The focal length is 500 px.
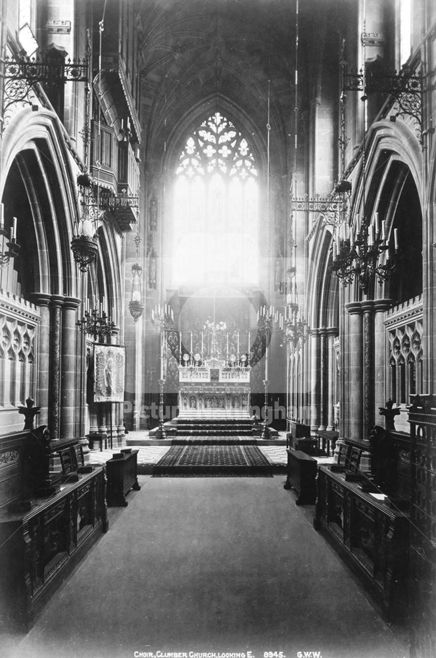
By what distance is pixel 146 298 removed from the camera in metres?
17.4

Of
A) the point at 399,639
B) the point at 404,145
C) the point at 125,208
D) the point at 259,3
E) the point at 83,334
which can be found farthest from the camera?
the point at 259,3

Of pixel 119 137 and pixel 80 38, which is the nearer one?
pixel 80 38

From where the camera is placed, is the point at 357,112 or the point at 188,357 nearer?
the point at 357,112

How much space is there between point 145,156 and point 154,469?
12666 millimetres

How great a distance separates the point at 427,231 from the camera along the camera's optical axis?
5855mm

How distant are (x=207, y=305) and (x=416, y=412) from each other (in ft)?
48.0

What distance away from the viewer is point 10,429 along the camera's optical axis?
762cm

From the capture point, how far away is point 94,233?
10.3 meters

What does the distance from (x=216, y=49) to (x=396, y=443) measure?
16115mm

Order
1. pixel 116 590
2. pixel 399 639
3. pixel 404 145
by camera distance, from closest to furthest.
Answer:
pixel 399 639, pixel 116 590, pixel 404 145

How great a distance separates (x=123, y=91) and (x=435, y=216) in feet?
28.8

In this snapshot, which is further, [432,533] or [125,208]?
[125,208]

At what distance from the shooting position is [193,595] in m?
3.71

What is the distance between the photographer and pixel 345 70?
34.8 feet

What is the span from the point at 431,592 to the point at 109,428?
1059cm

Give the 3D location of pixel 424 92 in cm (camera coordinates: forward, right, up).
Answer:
(584, 243, 278)

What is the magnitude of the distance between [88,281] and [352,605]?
10027 mm

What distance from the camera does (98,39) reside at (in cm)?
1063

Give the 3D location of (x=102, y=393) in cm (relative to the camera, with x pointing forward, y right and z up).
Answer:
(1167, -271, -151)

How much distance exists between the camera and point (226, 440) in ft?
40.7

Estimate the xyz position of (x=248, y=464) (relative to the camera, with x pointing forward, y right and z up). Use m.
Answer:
(9.07, 0.57, -2.48)

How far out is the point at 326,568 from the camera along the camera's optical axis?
429 centimetres
